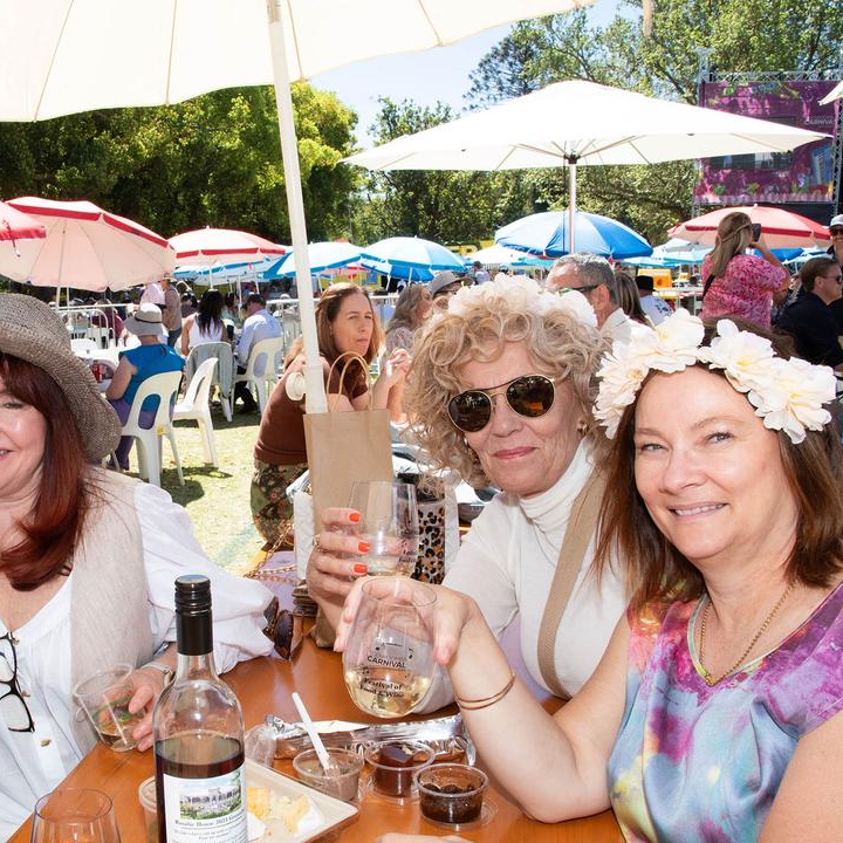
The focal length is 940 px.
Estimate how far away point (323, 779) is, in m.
1.70
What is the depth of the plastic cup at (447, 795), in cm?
165.1
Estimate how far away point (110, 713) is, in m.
1.93
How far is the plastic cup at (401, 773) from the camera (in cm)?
175.4
